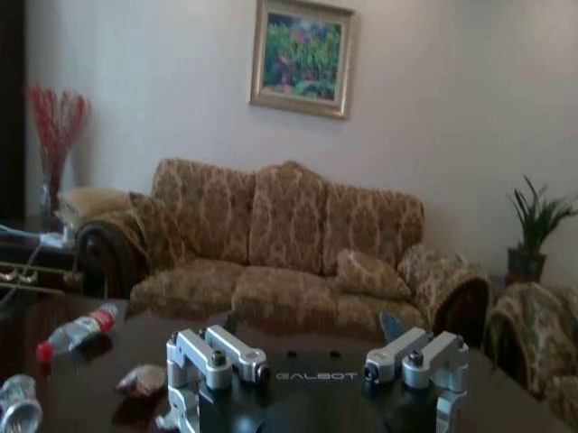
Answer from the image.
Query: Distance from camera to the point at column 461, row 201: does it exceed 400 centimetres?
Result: no
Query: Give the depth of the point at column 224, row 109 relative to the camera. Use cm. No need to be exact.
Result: 239 centimetres
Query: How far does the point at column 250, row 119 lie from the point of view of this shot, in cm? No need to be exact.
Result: 240 centimetres
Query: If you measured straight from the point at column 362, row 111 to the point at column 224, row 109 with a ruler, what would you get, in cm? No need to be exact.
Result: 114 centimetres
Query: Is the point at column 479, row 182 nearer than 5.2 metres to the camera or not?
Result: yes
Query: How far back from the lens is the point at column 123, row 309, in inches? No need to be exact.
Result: 42 inches
